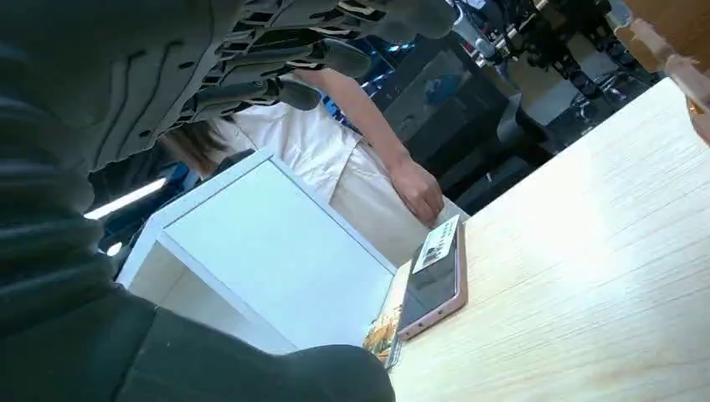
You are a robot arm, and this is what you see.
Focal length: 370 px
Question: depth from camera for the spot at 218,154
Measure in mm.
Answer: approximately 738 mm

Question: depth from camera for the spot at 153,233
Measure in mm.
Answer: approximately 320 mm

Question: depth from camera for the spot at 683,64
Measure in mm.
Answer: approximately 107 mm

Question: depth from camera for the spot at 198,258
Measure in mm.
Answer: approximately 320 mm

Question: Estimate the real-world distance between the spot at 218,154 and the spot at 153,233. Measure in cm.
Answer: approximately 44.7 cm

